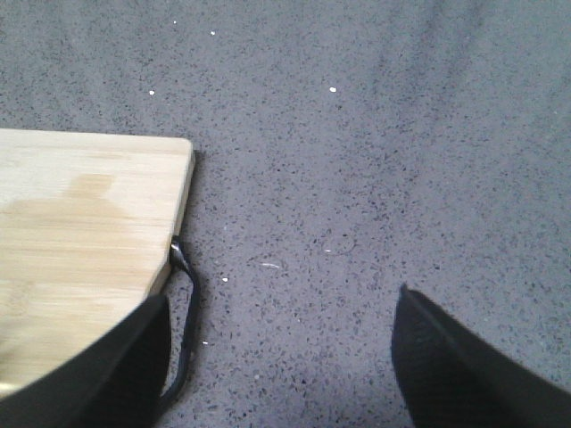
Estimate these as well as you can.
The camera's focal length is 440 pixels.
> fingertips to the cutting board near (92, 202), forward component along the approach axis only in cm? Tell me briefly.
Around 15.8 centimeters forward.
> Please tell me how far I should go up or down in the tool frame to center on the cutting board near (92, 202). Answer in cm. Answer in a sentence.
The gripper should go 2.4 centimeters down.
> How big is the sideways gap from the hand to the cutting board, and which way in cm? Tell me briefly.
Approximately 12.0 centimeters to the left.
